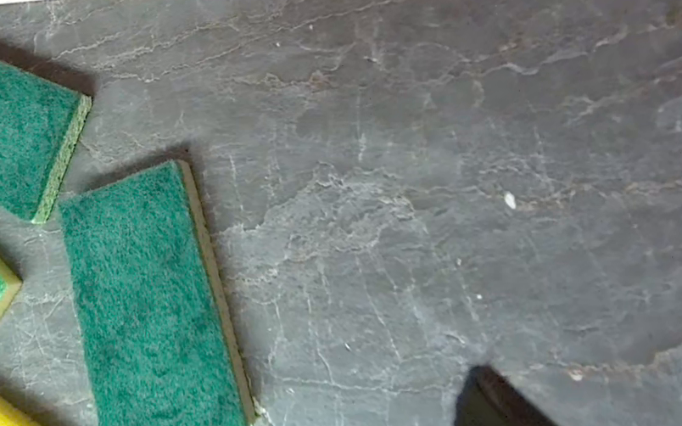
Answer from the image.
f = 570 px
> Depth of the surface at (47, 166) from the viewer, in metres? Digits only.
0.273
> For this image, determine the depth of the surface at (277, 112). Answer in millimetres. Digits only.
286
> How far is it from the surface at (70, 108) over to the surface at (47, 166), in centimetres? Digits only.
3.1
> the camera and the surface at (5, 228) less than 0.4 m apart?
yes
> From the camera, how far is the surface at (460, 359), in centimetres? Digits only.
27.9
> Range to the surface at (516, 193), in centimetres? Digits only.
27.9
